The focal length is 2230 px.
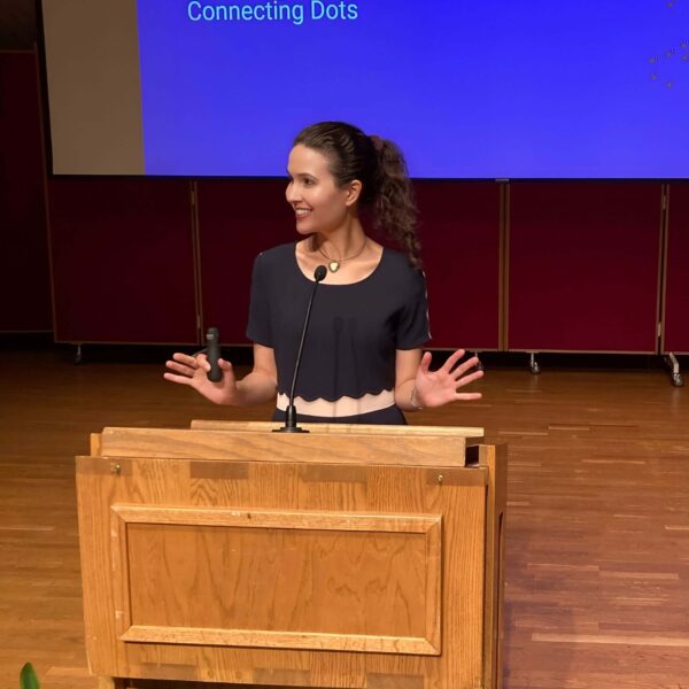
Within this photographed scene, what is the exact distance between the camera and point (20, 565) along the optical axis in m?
6.81

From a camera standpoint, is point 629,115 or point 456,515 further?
point 629,115

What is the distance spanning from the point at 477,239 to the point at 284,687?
8.49 m

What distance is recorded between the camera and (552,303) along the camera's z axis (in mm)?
11672

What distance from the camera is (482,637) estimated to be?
10.3 ft

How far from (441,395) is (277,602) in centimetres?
95

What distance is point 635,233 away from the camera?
11398mm

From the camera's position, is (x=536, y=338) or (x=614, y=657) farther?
(x=536, y=338)

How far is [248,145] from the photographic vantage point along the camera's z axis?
37.5ft

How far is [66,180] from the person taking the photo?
12.2 meters

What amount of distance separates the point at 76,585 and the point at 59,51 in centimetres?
561

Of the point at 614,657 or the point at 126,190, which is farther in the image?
the point at 126,190

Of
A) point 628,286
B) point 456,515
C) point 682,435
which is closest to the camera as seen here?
point 456,515

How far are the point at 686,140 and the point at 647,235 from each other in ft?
2.31

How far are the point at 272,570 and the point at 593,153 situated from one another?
8101 mm

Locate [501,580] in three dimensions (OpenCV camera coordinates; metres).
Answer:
(0.25, 0.37, 3.54)

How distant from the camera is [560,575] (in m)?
6.52

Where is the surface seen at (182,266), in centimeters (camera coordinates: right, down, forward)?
(-89, -43, 1225)

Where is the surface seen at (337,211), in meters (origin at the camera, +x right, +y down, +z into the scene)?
(-0.01, -0.27, 4.48)

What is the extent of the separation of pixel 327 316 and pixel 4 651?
169 cm

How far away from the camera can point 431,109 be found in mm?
11102

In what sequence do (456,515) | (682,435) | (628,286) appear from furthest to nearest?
(628,286) → (682,435) → (456,515)

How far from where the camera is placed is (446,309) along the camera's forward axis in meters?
11.9
